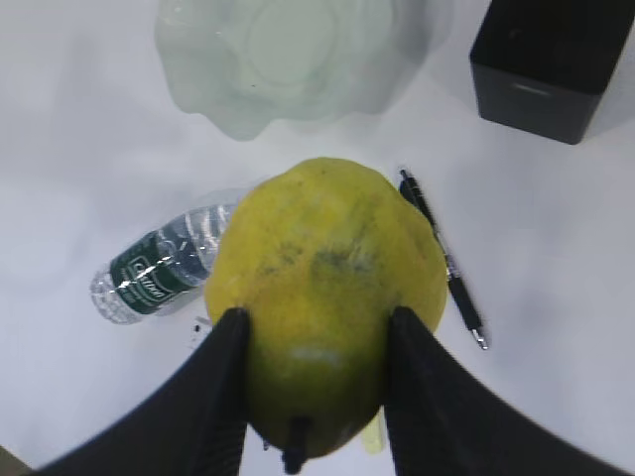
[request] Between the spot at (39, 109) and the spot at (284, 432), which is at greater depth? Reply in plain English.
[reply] The spot at (39, 109) is farther.
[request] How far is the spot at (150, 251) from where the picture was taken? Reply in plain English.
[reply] Its depth is about 41.4 cm.
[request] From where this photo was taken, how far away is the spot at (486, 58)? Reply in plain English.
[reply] That's 28.5 cm.
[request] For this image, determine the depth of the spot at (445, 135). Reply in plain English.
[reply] The spot at (445, 135) sits about 39.0 cm away.
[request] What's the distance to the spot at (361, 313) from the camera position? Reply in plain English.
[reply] It's 10.6 cm away.
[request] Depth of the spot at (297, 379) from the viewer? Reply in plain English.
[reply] Close to 9.8 cm.
